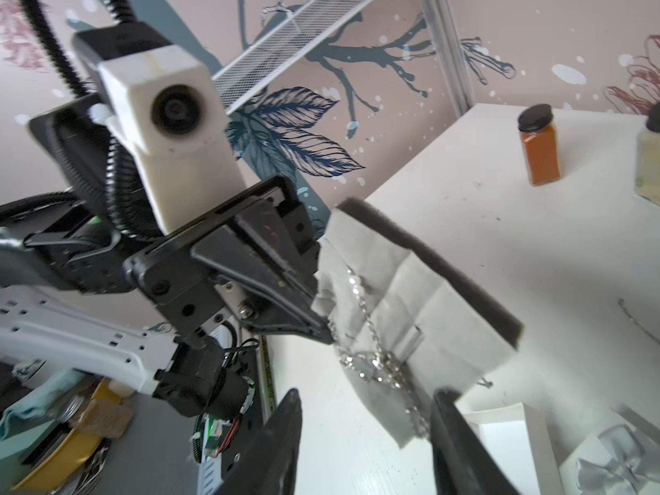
gripper-frame in-plane fingertip move to the grey satin bow ... 8 in to the right and 5 in down
the grey satin bow depth ... 8 in
